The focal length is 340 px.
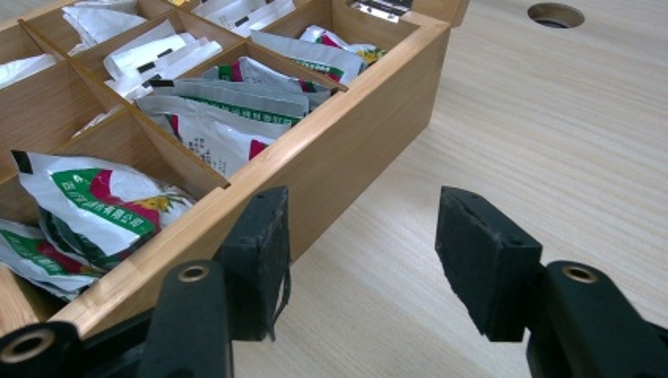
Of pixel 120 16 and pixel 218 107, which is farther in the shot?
pixel 120 16

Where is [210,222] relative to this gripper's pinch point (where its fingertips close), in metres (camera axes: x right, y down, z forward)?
(-0.052, 0.005, 0.006)

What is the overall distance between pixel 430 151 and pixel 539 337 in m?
0.176

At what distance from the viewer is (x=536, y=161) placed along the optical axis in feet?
0.727

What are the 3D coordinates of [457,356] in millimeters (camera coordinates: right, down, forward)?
(57, 77, 156)

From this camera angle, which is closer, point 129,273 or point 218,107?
point 129,273

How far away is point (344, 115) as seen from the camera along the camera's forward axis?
5.90 inches

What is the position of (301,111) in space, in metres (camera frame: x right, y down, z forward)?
(-0.014, -0.034, 0.149)

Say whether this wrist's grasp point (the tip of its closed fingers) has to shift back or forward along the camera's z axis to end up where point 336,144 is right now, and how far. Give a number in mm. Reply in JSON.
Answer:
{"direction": "forward", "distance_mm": 45}

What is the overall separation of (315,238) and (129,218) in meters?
0.099

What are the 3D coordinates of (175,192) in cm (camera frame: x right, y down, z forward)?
(-7.0, 0.2, 15.1)

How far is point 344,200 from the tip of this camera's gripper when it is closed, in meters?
0.086

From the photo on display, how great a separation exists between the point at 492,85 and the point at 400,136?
11.0 cm

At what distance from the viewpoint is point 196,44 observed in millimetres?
207

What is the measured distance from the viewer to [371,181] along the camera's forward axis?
0.707ft

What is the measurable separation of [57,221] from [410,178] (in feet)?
0.583

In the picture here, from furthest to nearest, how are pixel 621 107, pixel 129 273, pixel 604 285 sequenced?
pixel 621 107 > pixel 129 273 > pixel 604 285

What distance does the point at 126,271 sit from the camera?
109mm

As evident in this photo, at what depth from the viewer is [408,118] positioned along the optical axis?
0.210m

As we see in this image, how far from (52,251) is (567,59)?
369mm

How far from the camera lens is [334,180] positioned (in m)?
0.176

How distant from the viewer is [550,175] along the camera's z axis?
214 mm

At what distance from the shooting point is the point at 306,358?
0.159m

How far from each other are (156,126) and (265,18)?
0.401 ft

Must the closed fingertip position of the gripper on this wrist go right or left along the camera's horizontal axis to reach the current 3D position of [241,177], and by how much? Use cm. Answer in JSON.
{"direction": "left", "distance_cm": 4.3}

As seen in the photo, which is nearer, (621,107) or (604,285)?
(604,285)

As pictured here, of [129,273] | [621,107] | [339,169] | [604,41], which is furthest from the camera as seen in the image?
[604,41]
